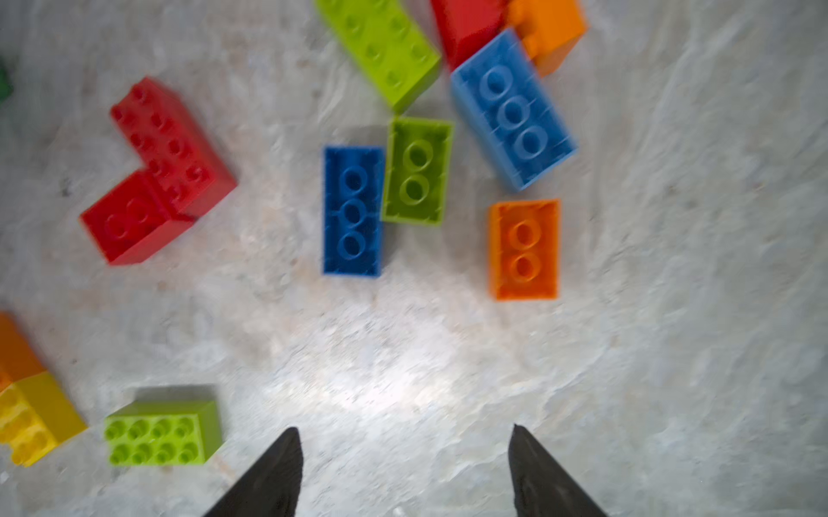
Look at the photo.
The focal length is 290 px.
* **fingertip-to-upside-down blue brick located at (354, 210) distance:** 10.9 centimetres
* **side shift to align with the upside-down lime brick located at (417, 172):** right 0.7 centimetres
* **remaining stroke from the jaw tips to the upside-down lime brick located at (417, 172):** 9.7 centimetres
